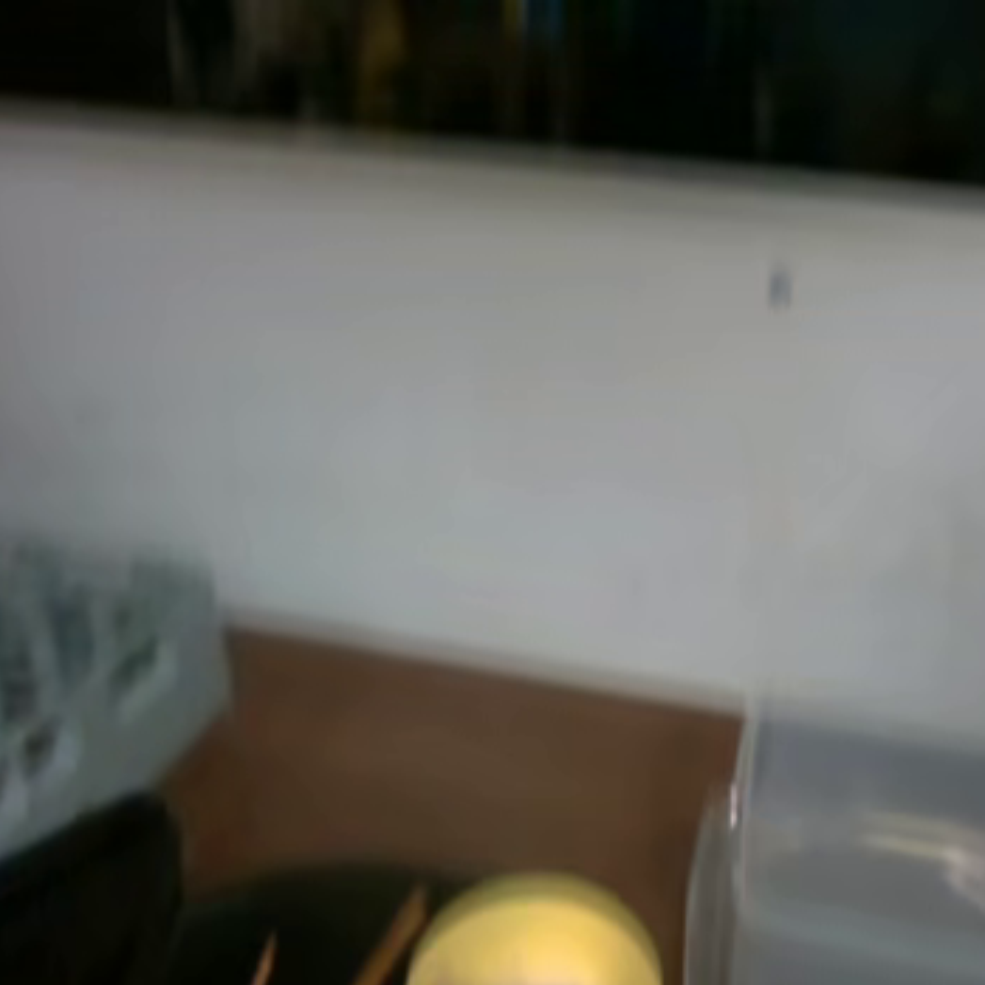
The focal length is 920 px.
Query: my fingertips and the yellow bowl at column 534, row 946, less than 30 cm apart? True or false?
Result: False
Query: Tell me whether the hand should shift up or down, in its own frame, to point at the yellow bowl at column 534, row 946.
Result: Down
